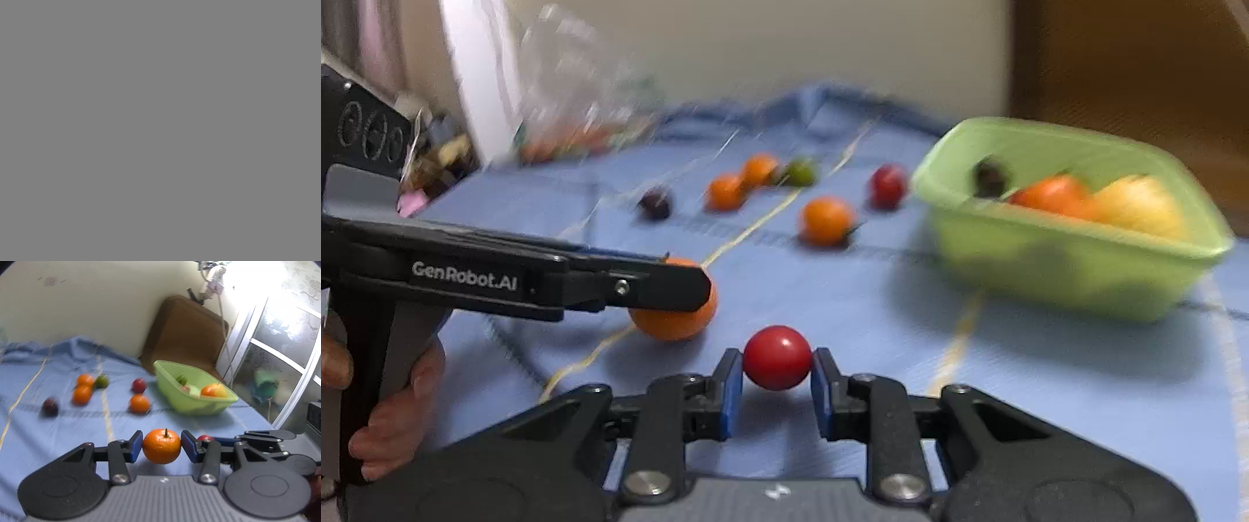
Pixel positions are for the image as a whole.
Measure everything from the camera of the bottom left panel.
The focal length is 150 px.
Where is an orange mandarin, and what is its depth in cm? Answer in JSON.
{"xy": [161, 446], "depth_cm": 12.7}
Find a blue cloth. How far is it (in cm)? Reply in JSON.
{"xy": [60, 431], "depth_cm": 15.2}
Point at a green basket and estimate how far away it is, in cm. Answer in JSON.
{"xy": [202, 405], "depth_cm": 27.0}
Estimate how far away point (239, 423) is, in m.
0.339
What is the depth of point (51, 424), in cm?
15.4
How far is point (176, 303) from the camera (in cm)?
40.5
